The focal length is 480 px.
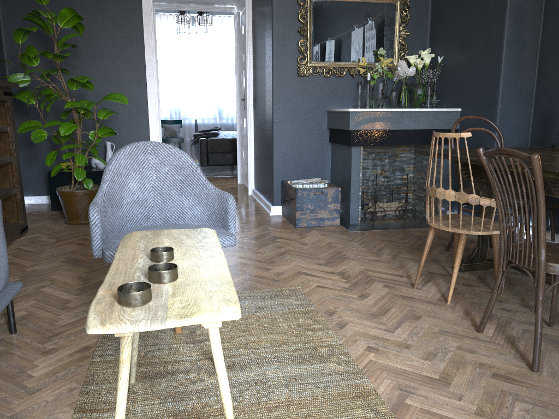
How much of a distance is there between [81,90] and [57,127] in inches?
18.3

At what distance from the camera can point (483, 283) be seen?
2.72 meters

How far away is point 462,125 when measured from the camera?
4079mm

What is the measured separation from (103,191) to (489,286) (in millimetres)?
2074

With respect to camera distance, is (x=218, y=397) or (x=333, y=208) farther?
(x=333, y=208)

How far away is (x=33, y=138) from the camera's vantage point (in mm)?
3988

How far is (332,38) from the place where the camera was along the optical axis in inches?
170

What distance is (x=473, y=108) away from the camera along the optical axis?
3.93 m

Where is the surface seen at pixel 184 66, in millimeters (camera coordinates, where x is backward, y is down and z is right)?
(-9517, -2959, -1873)

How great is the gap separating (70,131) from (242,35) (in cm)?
296

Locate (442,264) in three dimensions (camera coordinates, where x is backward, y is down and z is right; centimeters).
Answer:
(-307, 30, 104)

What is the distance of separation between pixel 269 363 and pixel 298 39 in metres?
3.24

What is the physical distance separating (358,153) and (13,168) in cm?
274

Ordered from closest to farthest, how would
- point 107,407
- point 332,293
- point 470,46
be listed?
point 107,407
point 332,293
point 470,46

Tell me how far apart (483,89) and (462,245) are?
1909 millimetres

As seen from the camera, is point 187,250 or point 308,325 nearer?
point 187,250

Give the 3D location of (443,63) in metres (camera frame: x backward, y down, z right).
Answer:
(-4.32, -1.37, 1.46)

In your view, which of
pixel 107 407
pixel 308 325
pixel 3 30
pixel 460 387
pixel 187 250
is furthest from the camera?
pixel 3 30

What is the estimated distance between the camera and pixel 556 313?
231 centimetres

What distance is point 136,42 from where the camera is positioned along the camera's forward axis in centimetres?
505

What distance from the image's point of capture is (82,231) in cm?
396

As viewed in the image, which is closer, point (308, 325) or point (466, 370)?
point (466, 370)

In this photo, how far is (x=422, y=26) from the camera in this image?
4496 mm
